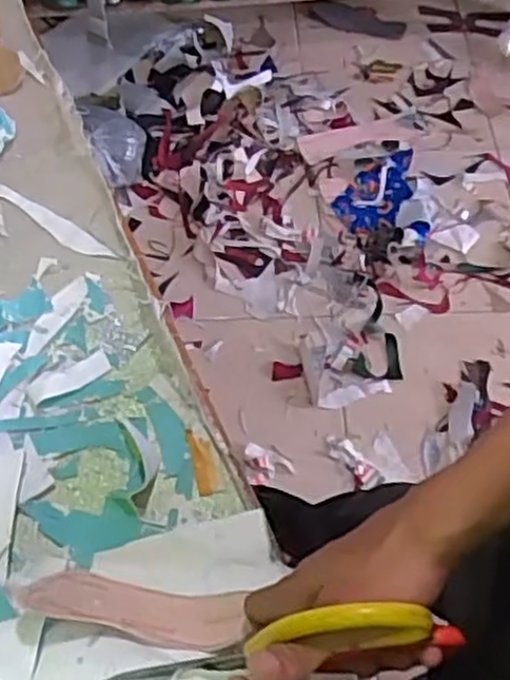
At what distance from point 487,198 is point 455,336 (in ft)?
1.147

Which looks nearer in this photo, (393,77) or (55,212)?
(55,212)

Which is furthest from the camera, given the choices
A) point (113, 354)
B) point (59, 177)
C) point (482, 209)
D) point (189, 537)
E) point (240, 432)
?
point (482, 209)

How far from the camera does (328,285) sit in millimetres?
1574

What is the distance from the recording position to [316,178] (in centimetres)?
168.7

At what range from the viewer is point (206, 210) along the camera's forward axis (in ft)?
5.310

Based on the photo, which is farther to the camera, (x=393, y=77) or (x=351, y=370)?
(x=393, y=77)

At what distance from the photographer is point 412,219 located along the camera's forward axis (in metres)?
1.641

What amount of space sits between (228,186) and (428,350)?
0.537m

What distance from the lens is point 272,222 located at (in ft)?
5.312

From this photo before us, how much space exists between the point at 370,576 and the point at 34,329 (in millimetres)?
368

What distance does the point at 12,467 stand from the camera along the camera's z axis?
0.592 m

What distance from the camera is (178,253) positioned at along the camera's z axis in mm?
1577

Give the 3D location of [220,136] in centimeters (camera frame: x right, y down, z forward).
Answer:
(-7.6, -45.4, 169.8)

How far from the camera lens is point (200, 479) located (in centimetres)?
61.3

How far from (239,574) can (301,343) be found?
966 millimetres

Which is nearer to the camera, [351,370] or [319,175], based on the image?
[351,370]

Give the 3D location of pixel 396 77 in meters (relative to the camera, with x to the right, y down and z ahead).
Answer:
(0.336, -0.624, 1.830)

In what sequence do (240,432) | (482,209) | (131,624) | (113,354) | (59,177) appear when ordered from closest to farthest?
(131,624) → (113,354) → (59,177) → (240,432) → (482,209)

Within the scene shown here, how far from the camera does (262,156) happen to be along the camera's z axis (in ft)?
5.546

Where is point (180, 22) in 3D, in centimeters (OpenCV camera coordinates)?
(-17.5, -75.4, 178.0)

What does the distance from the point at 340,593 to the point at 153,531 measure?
203 millimetres

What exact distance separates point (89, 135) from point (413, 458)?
86.6 cm
